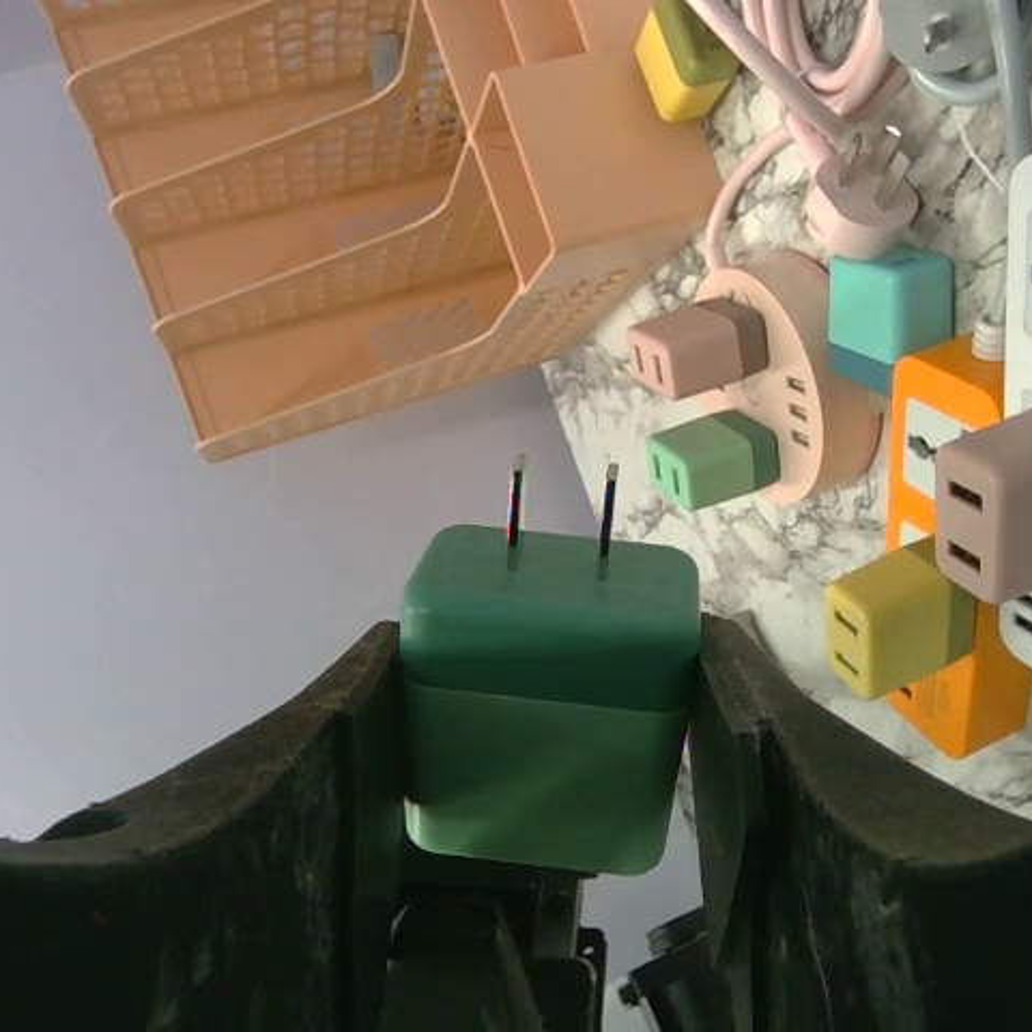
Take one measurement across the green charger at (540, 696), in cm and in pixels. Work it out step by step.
Actual span ≈ 4.9 cm
Opposite edges: (520, 863), (561, 535)
Span in the image = sqrt((561 - 520)^2 + (863 - 535)^2) = 331 px
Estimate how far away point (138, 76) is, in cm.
59.8
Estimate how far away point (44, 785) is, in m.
0.715
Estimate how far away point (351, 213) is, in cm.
69.1
